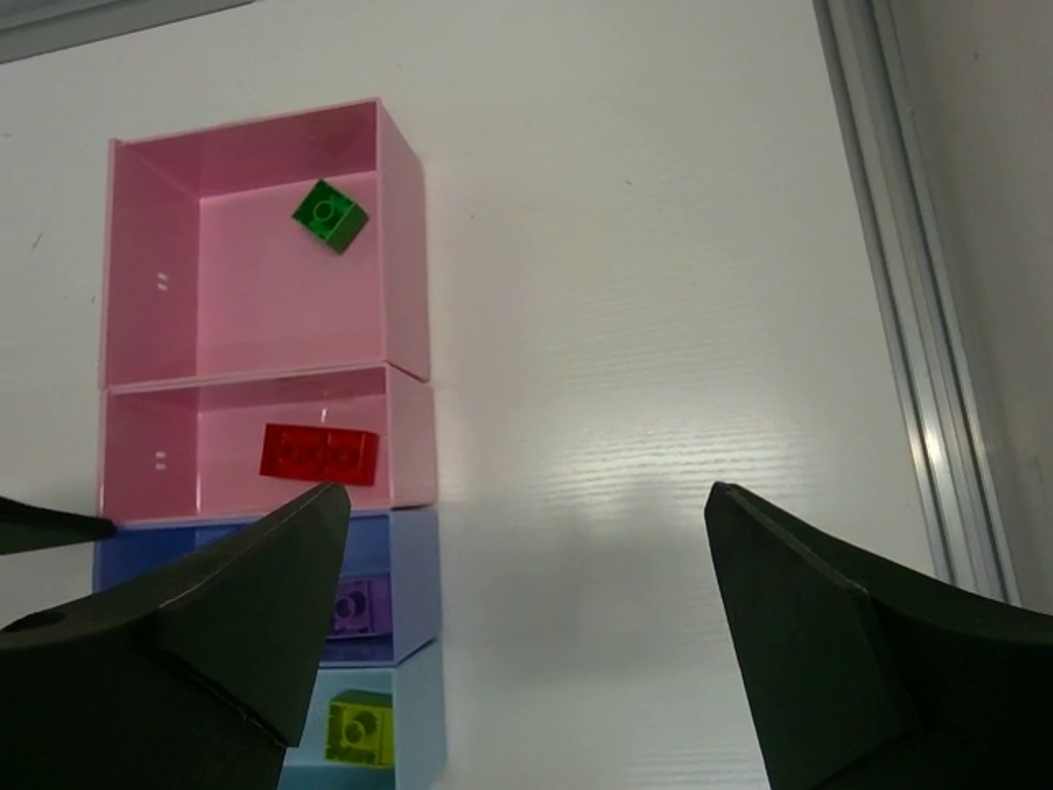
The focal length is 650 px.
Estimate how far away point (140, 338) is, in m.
0.379
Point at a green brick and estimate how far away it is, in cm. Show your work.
Position in the image: (329, 213)
Edges: (306, 195), (356, 236)
Span in pixels = √((356 − 306)² + (236 − 195)²) = 65 px
Real span ≈ 3.9 cm
Distance = focal length × real span ÷ span in pixels = 650 × 3.9 ÷ 65 = 39.0 cm
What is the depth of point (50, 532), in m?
0.295
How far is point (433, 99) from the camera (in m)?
0.426
